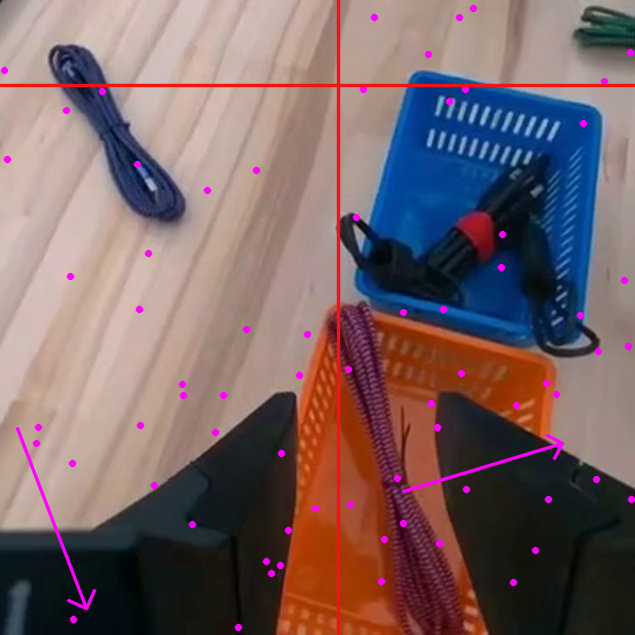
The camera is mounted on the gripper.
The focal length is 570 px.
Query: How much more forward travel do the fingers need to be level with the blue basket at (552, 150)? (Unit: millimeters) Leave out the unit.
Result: 275
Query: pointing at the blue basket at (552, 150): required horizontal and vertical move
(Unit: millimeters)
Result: 136 right / 35 up
